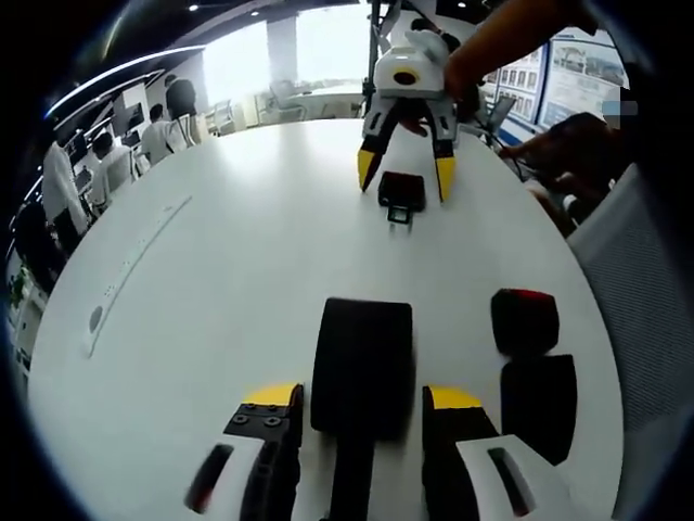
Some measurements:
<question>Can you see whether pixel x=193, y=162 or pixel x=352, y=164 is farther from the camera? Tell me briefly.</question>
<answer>That's pixel x=193, y=162.</answer>
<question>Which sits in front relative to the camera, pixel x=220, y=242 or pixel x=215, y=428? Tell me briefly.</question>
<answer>The nearer one is pixel x=215, y=428.</answer>
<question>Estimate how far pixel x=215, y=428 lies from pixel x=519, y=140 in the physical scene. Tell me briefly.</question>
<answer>I'd say 272.4 cm.</answer>
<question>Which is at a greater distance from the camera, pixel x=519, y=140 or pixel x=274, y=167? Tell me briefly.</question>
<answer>Pixel x=519, y=140 sits farther back.</answer>
